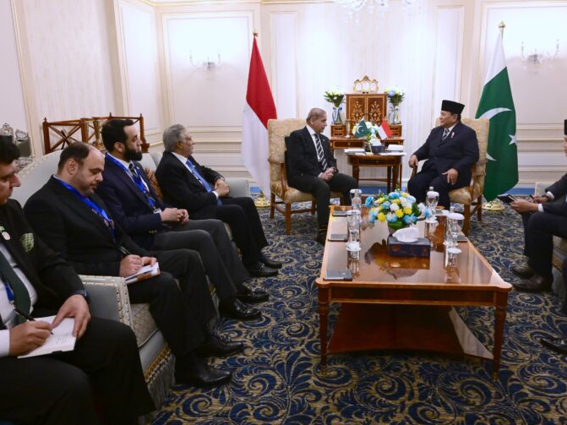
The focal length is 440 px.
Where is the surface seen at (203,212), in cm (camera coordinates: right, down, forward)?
(-66, -1, 374)

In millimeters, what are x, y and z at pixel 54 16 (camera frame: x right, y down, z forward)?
(-2532, -2186, 4960)

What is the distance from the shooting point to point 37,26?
184 inches

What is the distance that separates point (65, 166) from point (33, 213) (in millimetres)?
279

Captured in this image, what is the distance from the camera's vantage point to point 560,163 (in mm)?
6684

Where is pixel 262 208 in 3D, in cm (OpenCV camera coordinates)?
(-27, -7, 600)

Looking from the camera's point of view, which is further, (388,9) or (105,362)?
(388,9)

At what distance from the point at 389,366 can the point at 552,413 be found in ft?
2.75

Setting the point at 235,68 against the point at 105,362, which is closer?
the point at 105,362

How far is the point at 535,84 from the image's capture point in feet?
21.0

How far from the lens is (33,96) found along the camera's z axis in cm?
466

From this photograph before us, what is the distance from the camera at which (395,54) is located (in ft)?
22.2

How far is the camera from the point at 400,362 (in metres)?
2.62

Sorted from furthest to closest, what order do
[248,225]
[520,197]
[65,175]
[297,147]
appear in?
[520,197], [297,147], [248,225], [65,175]

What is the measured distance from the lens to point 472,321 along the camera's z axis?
3.02 meters

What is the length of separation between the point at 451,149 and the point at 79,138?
4.32 m

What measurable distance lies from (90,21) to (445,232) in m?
5.06

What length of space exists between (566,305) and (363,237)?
133 centimetres

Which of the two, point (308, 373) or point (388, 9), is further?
point (388, 9)

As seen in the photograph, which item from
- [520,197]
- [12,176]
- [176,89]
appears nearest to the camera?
[12,176]

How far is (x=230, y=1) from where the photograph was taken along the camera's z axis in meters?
6.82

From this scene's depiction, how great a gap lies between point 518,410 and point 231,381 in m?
1.50

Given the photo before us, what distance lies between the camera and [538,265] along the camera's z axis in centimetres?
342
